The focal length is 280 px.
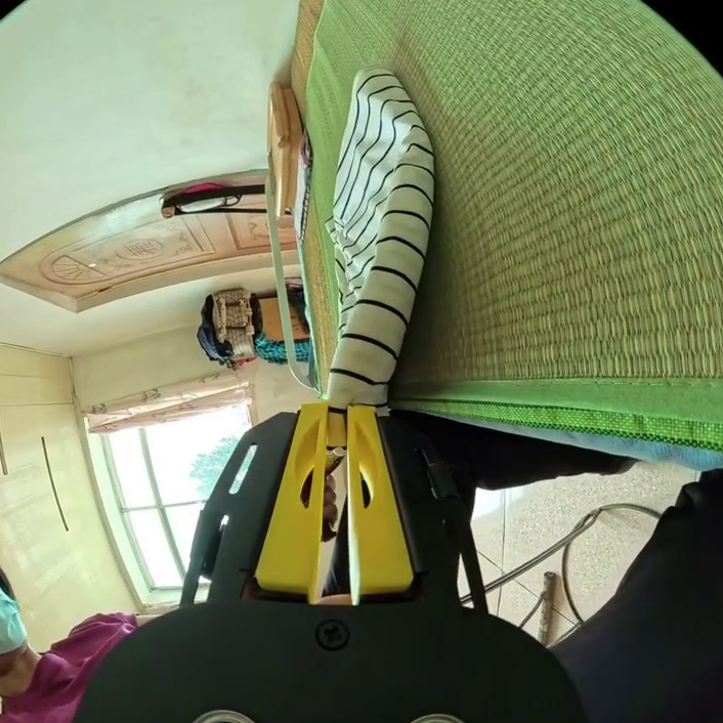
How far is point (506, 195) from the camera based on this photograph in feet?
0.52

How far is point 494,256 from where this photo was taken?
0.583 ft

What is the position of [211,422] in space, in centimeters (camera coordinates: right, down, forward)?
(-182.3, 69.5, 310.2)

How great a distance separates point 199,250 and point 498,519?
2.40 m

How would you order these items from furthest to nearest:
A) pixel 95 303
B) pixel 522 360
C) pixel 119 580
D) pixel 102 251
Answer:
pixel 119 580
pixel 95 303
pixel 102 251
pixel 522 360

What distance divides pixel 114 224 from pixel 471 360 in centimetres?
183.6

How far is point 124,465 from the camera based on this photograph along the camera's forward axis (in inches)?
111.83

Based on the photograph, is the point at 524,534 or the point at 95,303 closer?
the point at 524,534

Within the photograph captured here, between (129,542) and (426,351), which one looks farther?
(129,542)

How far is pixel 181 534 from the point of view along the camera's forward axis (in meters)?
2.94

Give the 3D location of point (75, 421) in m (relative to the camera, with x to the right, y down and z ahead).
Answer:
(-3.660, 0.578, 2.423)

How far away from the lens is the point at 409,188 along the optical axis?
0.23m

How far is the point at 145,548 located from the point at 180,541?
676 mm

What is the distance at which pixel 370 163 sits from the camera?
313 mm

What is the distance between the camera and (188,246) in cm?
169.7

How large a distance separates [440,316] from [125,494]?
4588mm

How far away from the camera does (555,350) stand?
137mm

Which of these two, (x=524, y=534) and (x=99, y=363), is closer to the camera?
(x=524, y=534)

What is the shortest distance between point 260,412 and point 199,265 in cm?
178.4

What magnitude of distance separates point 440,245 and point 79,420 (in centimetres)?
437.9

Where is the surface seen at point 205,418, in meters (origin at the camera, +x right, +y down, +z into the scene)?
(-1.896, 0.641, 3.084)

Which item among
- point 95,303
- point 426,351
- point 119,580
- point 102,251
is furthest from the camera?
point 119,580

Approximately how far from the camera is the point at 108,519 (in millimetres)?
2473
